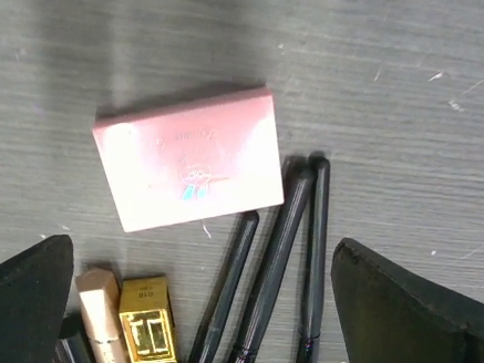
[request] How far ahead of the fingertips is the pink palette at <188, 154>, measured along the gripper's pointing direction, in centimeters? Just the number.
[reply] 5.6
